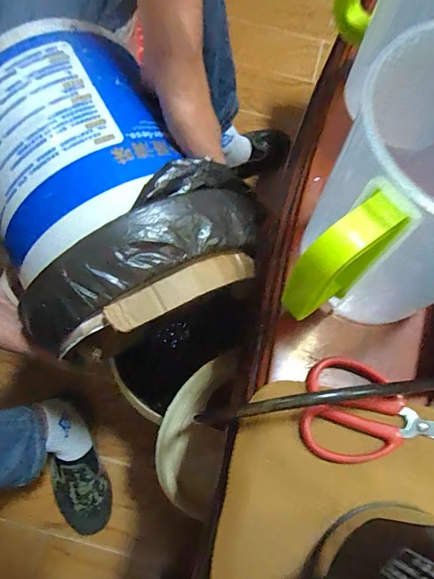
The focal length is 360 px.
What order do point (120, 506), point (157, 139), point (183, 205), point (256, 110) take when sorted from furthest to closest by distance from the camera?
point (256, 110), point (120, 506), point (157, 139), point (183, 205)

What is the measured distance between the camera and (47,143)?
30.7cm

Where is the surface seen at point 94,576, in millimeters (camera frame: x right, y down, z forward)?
(-221, 518, 564)

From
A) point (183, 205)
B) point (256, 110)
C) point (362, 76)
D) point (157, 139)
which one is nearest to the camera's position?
point (183, 205)

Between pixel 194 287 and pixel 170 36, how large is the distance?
184 millimetres

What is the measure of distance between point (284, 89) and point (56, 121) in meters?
0.89

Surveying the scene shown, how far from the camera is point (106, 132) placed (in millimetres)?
314

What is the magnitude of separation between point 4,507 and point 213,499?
423 mm

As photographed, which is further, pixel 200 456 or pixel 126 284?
pixel 200 456

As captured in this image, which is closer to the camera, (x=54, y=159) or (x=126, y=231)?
(x=126, y=231)

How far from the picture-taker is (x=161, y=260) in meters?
0.28

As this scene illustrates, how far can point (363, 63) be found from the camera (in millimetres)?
370

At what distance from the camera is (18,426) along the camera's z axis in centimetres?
48.0

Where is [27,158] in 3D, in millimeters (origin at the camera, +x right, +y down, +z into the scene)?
(-155, -101, 309)

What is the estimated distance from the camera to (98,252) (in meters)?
0.27

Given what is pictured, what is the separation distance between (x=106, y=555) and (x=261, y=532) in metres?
0.52

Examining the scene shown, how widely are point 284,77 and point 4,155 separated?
93.1 centimetres

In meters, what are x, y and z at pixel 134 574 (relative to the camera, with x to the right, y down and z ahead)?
(-0.148, 0.511, 0.563)

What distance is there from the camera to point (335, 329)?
1.018ft

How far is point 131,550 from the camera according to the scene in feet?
1.89

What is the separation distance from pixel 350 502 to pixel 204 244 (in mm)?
222

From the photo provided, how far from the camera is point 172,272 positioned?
0.29 m

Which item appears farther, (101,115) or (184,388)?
(184,388)
